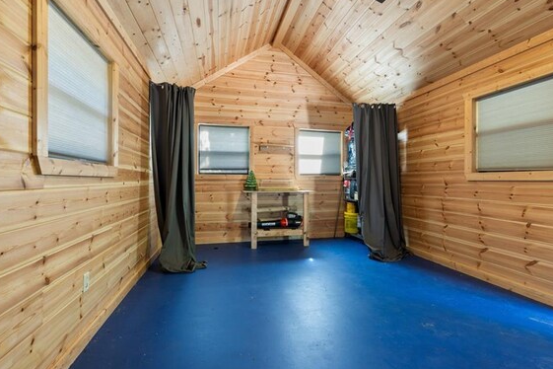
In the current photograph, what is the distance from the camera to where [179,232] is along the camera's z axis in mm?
3411

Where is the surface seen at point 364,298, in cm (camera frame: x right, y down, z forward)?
(80, 104, 252)

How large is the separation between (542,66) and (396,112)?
6.23 ft

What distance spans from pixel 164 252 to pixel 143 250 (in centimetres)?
22

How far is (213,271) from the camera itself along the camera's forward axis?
130 inches

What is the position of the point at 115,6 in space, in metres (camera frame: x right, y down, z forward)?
(-1.23, -1.37, 2.24)

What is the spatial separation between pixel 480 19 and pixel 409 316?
269 centimetres

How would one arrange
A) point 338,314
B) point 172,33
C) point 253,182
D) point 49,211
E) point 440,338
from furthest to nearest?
point 253,182 > point 172,33 > point 338,314 > point 440,338 > point 49,211

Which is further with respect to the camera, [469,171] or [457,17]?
[469,171]

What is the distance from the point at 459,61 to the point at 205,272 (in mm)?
3727

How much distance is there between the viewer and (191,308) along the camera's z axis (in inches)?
93.8

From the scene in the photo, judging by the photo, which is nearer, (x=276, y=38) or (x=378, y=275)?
(x=378, y=275)

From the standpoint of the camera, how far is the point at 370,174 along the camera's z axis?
12.8 ft

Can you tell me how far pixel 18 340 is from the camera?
50.5 inches

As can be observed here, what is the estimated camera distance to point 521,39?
8.13 ft

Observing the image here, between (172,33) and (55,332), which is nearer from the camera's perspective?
(55,332)

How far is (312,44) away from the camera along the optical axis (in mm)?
4340

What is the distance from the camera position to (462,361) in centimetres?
162

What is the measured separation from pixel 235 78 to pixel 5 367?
172 inches

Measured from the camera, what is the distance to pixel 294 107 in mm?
4957

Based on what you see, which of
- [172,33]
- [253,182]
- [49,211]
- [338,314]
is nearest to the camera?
[49,211]

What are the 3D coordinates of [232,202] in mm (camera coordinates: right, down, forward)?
(-728, 307, 4728)

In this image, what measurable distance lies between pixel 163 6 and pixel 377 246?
3586 millimetres
